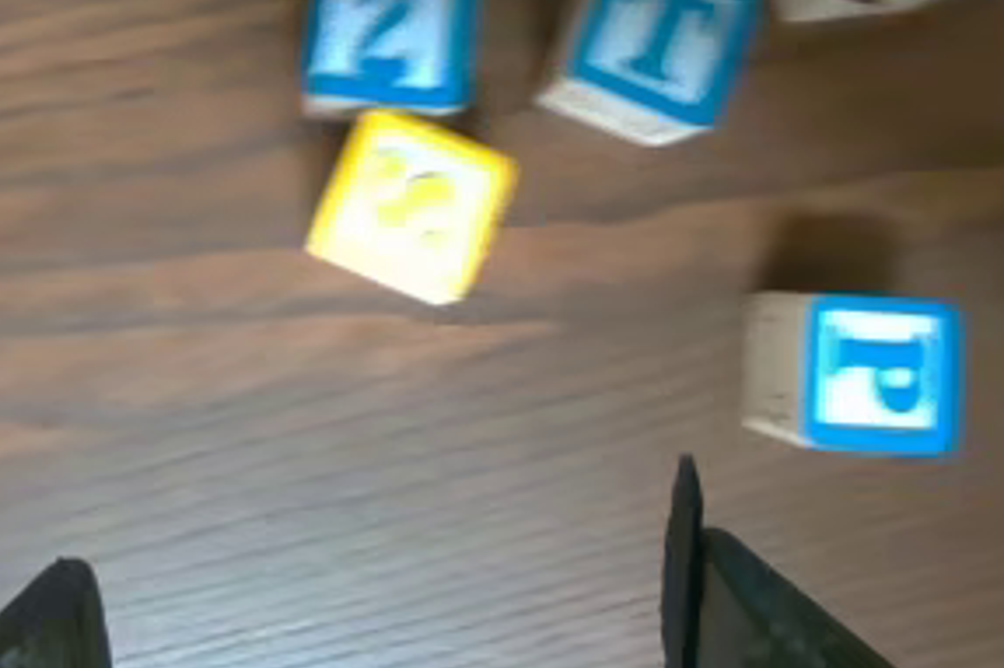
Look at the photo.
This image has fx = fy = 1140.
### Grasp planning: width of the yellow cube at pixel column 421, row 183 in centimetres? Format: JSON
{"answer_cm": 3.2}

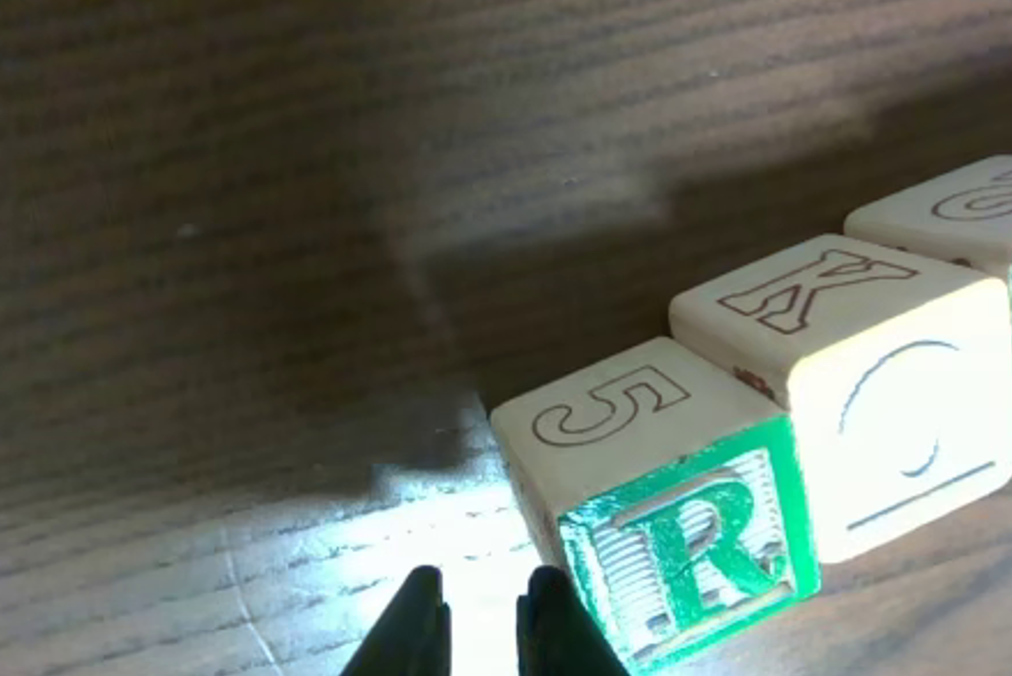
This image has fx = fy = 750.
### Grasp planning: width of the green-edged block at pixel column 736, row 481 in centimetres? Format: JSON
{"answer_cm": 2.8}

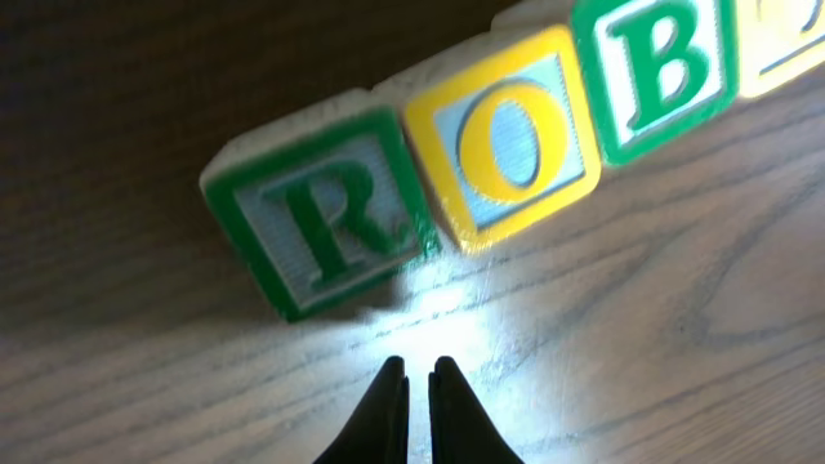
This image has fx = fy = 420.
### Grasp planning: width of the yellow block at pixel column 499, row 124 in centimetres? Format: JSON
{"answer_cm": 2.9}

